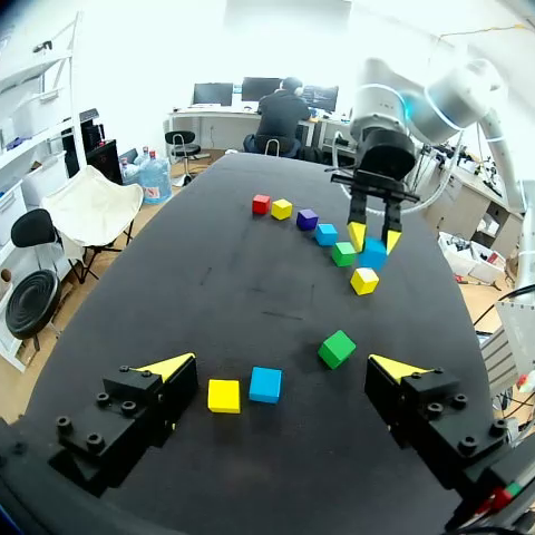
Input: Keeping the blue cube at column 265, row 381 where it is, which way must the yellow cube at column 365, row 279 be moved to reach it, right or left?
Output: left
Input: Is the green cube at column 338, row 346 more than 8 centimetres in width?
Output: no
Input: Seen from the camera, does the yellow cube at column 365, row 279 have to move closer or farther to get over to the blue cube at column 265, row 381?
Output: closer
Input: Toward the green cube at column 338, row 346, how far does the yellow cube at column 365, row 279 need to go in each camera direction: left/right, up/down, forward/back? Roughly is fine.
Output: 6 centimetres to the left, 8 centimetres down, 8 centimetres back
Input: The blue cube at column 265, row 381 stays where it is. Does the yellow cube at column 365, row 279 need to move up or down in the image to get there?
Output: down
